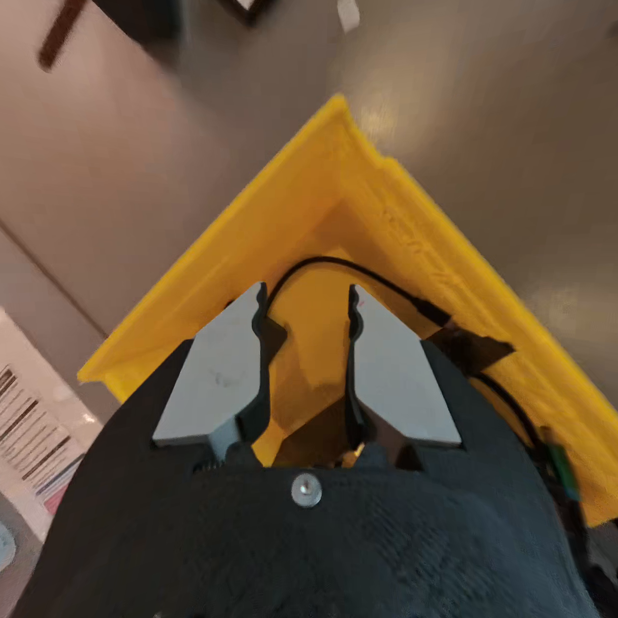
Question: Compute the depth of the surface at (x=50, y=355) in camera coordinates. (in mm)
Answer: 293 millimetres.

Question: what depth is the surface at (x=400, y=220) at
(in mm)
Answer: 141 millimetres.

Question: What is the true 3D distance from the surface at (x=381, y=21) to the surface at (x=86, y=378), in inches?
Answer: 12.4 inches.

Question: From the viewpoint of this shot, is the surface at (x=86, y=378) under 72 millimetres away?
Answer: No.

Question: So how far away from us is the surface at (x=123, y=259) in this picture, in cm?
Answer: 25.7 centimetres.

